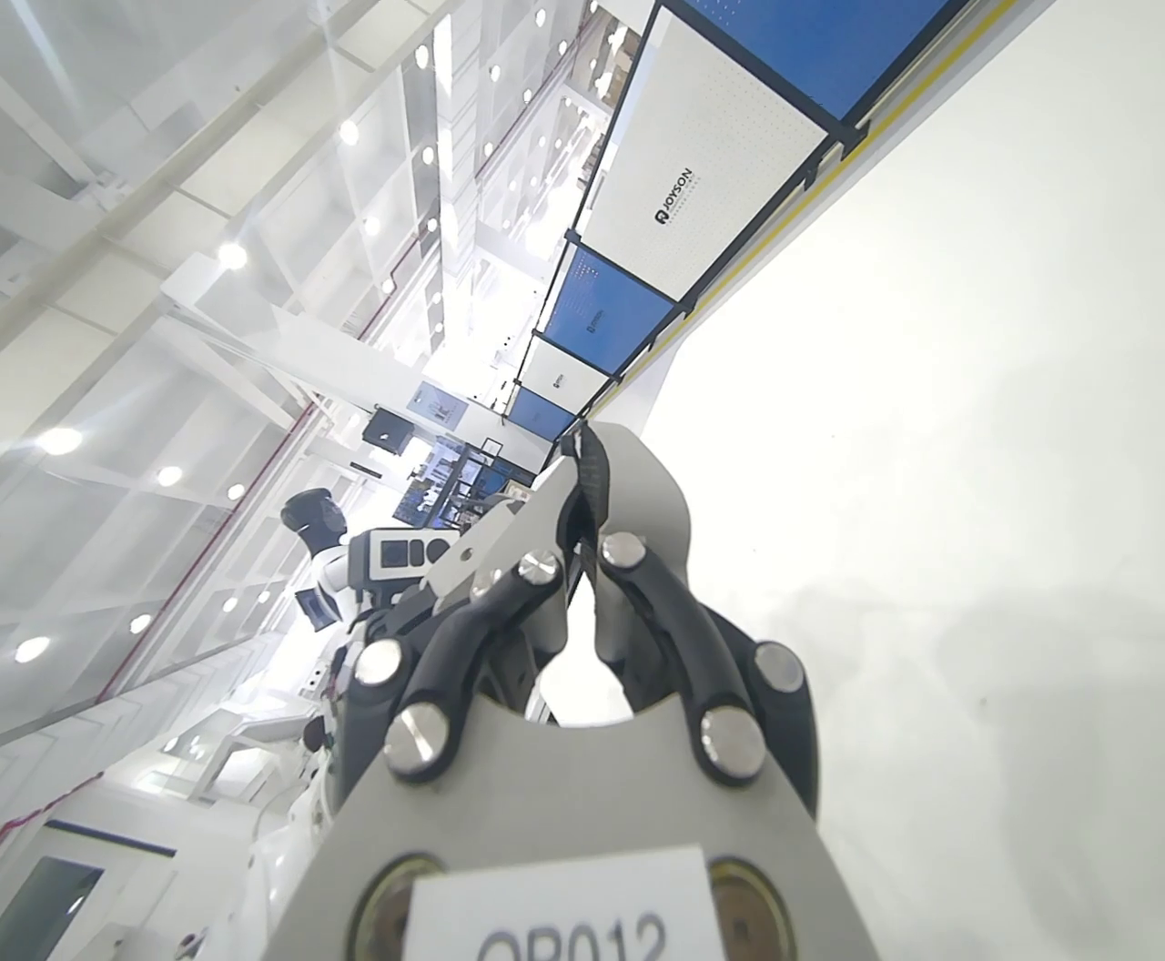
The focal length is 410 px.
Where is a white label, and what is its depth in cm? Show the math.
Position in the image: (644, 905)
Edge pixels: (410, 903), (713, 903)
Apparent size = 713 - 410 = 303 px
True size ≈ 3.3 cm
Distance from the camera = focal length × true size / apparent size = 410 × 3.3 / 303 = 4.5 cm
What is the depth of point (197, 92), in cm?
274.5
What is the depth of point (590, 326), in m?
2.803
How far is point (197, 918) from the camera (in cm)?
346.8
